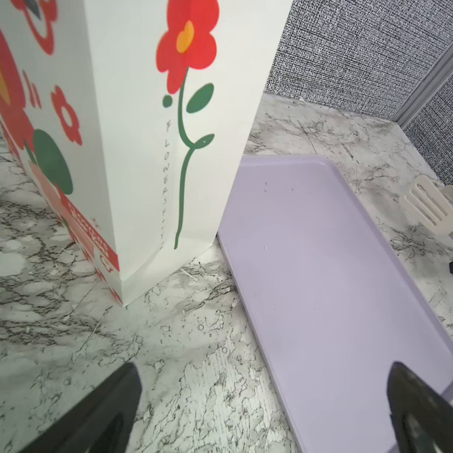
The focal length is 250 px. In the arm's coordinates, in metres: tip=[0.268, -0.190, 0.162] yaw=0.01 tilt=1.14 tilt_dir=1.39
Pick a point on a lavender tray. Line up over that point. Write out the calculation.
Lavender tray: pixel (342, 315)
Where the gripper would land: (188, 409)
Offset right in the picture ~ 0.172 m
Offset up in the picture ~ 0.093 m
Picture right, in the arm's axes = (cos(yaw), sin(yaw)) = (cos(0.01), sin(0.01)) = (1.000, 0.010)
Picture up, in the arm's axes = (-sin(yaw), cos(yaw)) = (-0.010, 1.000)
Move = offset right * picture right + offset up * picture up = 0.172 * (1.000, 0.010) + 0.093 * (-0.010, 1.000) = (0.171, 0.095) m
Goal = tip + move = (0.268, -0.190) + (0.171, 0.095) = (0.439, -0.095) m
Distance to move = sqrt(0.171**2 + 0.095**2) = 0.196 m
Lined up before the move (within 0.02 m)? 0.196 >= 0.02, so no
